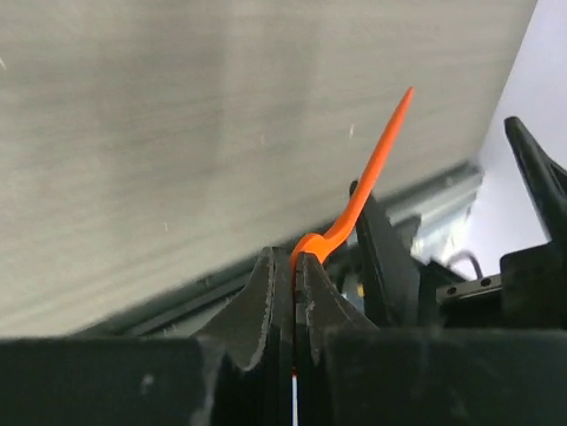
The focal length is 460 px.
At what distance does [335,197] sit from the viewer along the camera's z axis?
0.46m

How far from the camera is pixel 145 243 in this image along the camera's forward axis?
0.31m

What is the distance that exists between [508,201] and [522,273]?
1.898 ft

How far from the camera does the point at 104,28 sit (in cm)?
22.6

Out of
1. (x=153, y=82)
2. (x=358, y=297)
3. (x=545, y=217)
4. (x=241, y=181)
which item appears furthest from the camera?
(x=358, y=297)

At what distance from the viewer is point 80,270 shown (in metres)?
0.29

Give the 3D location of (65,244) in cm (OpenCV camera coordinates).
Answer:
(-12.5, 1.8, 26.9)

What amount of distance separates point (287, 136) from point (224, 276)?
0.13m

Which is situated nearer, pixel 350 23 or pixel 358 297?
pixel 350 23

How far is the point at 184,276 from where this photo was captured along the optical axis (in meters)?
0.36

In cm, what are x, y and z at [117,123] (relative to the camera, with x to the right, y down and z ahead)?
(-9.1, -4.9, 25.6)

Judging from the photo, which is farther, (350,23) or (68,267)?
(350,23)

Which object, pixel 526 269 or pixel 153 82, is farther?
pixel 153 82

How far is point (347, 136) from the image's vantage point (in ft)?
1.38

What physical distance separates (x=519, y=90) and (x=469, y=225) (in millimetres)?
248

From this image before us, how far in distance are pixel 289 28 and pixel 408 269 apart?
0.580ft

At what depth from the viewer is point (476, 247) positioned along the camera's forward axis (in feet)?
2.66

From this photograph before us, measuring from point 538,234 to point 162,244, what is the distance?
64.2 cm

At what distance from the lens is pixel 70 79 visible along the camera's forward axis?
22.7 cm

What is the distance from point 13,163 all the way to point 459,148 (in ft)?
1.82

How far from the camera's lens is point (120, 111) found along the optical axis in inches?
9.97

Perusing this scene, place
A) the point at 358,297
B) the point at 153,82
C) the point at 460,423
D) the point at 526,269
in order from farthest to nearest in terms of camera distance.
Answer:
the point at 358,297
the point at 153,82
the point at 526,269
the point at 460,423

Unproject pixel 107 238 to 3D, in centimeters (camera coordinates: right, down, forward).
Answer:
(-10.8, 1.6, 28.9)
